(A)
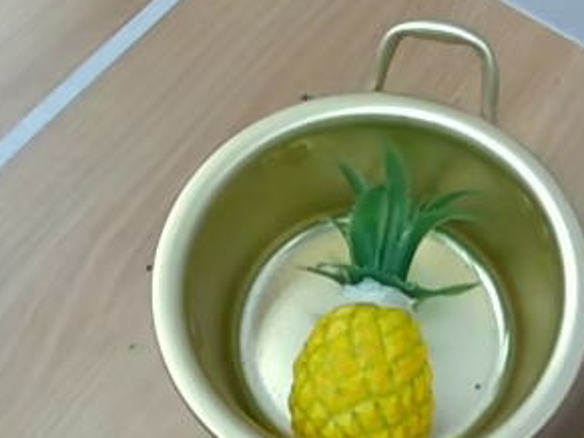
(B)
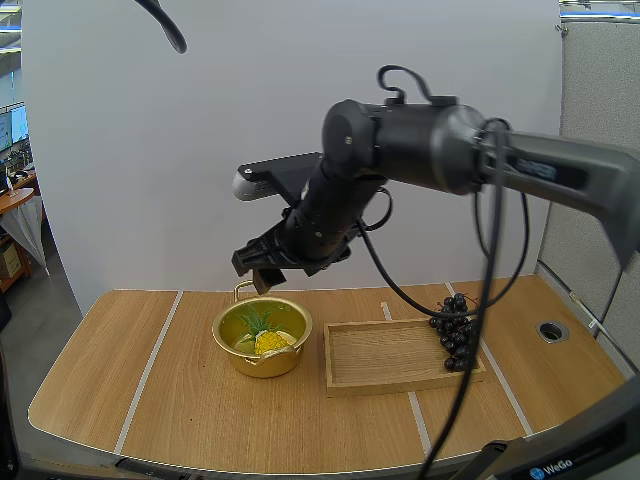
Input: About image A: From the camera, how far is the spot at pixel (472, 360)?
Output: 13.3 in
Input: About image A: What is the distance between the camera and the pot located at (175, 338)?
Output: 11.3 in
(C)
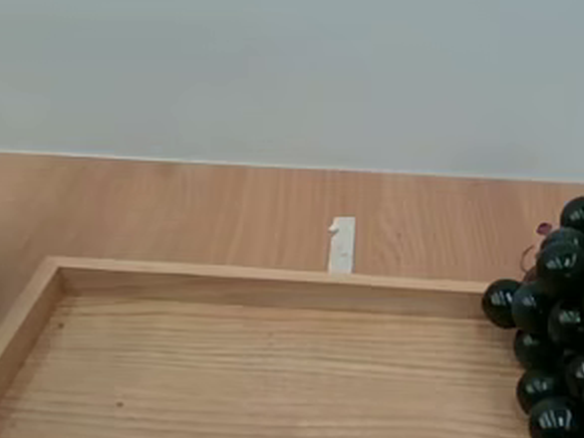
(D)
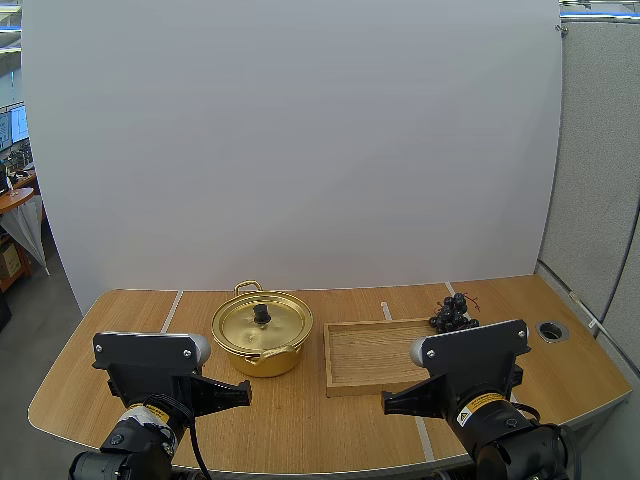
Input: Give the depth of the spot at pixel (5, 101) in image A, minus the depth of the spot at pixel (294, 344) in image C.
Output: 4.2 in
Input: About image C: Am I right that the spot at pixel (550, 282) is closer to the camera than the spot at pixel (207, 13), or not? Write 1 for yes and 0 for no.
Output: 1
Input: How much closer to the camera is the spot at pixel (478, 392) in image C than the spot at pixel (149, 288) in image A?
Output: 3.0 in
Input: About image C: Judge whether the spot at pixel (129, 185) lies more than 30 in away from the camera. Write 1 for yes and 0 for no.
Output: 0
